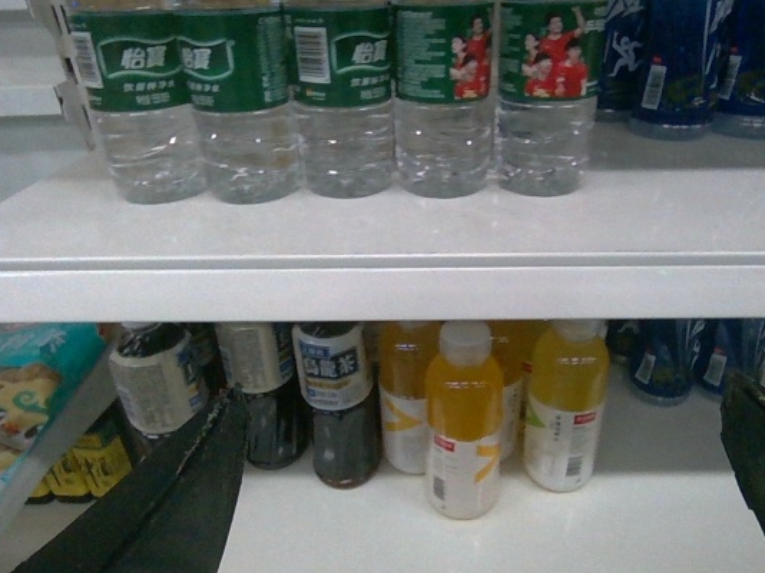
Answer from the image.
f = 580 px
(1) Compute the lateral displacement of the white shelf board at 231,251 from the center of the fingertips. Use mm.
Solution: left: 117 mm
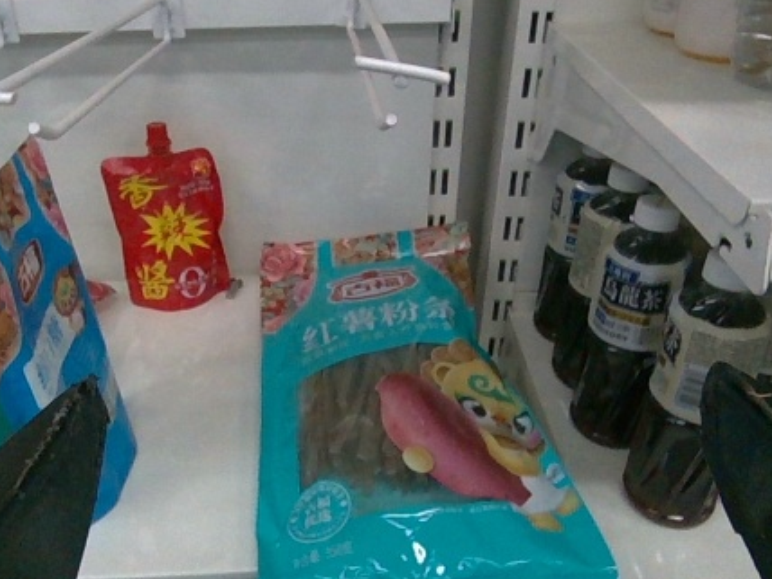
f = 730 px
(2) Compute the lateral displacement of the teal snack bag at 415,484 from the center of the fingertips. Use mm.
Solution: right: 43 mm
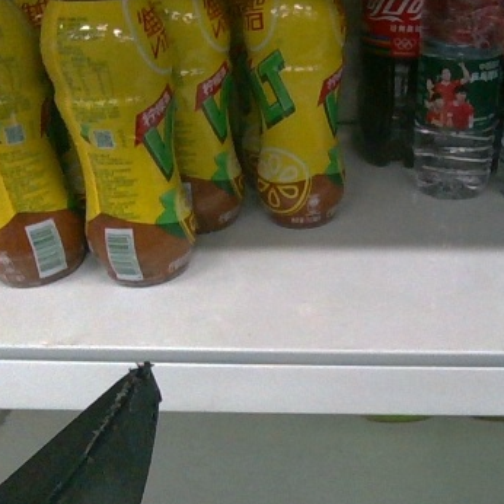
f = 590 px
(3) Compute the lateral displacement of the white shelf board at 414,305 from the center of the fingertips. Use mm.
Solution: right: 38 mm
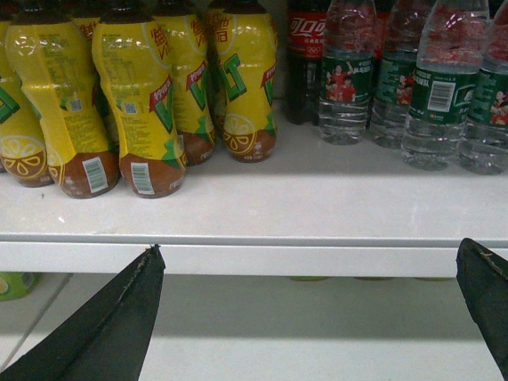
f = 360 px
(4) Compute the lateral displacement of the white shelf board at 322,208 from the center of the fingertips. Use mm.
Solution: right: 41 mm
